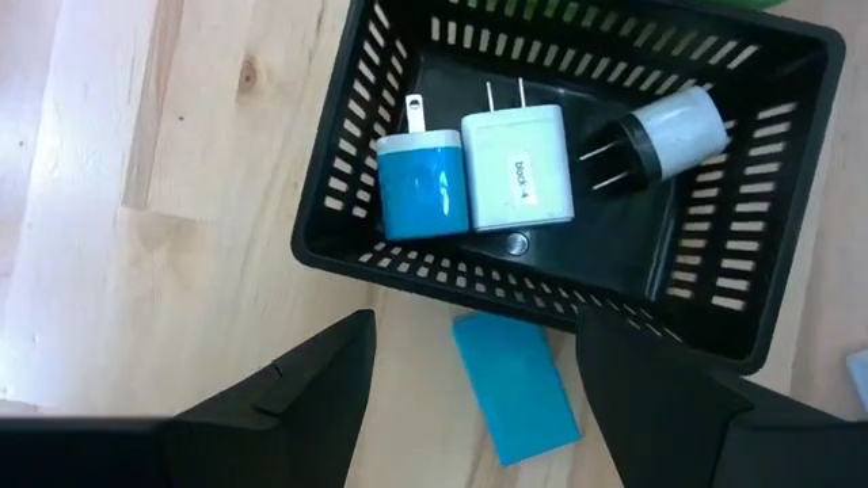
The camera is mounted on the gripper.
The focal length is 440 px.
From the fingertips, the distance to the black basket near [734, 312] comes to 97 millimeters.
